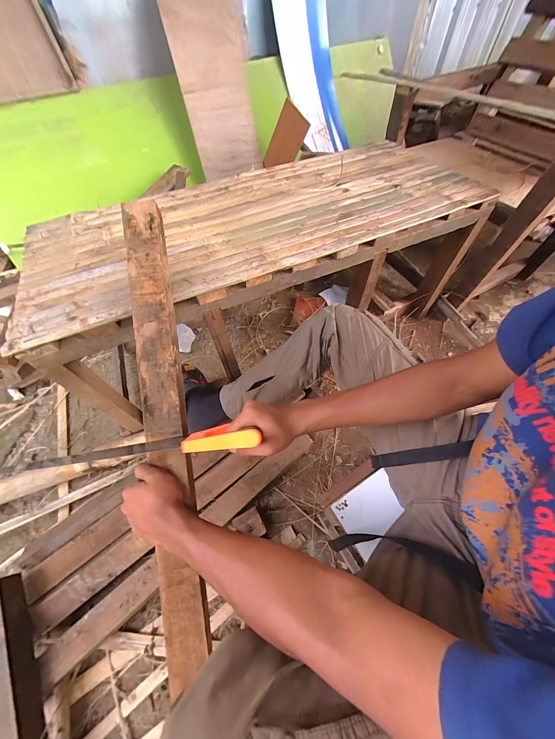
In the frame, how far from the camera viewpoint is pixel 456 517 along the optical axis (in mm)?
358

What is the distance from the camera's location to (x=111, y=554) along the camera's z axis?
580 mm

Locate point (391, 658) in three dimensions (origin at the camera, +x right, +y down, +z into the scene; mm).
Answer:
(78, 198, 175)

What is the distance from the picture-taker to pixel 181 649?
0.376 meters

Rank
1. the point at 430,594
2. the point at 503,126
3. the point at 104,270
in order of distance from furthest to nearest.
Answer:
the point at 503,126 > the point at 104,270 > the point at 430,594

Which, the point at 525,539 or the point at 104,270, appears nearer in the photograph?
the point at 525,539

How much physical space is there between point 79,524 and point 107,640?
0.803ft

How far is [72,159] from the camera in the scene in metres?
1.142

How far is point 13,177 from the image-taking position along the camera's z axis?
1.106 m

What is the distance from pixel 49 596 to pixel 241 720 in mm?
618

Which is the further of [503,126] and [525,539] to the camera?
[503,126]

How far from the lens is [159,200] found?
0.677m

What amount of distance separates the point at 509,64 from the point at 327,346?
127.3 cm

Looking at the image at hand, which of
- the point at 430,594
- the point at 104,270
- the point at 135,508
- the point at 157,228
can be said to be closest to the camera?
the point at 430,594

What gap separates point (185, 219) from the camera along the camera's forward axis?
632 mm

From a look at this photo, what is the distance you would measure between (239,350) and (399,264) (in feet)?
2.495

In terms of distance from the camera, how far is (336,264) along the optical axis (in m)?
0.583

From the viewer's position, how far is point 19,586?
1.723 ft

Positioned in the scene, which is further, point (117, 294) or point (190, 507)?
point (117, 294)

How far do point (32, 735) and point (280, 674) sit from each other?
590 mm

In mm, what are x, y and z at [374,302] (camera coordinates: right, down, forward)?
(358, -249, 944)

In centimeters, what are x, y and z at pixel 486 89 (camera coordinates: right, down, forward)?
(75.0, -100.5, 91.8)

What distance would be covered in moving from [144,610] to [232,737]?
55.1 centimetres
